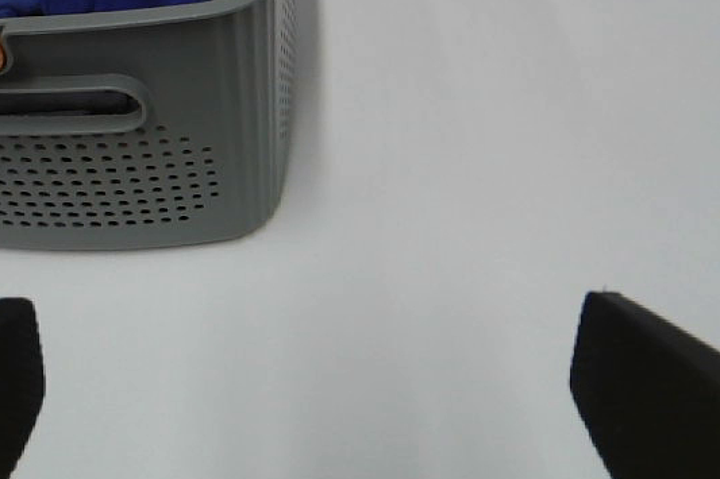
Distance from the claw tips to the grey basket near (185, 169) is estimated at 25.2cm.
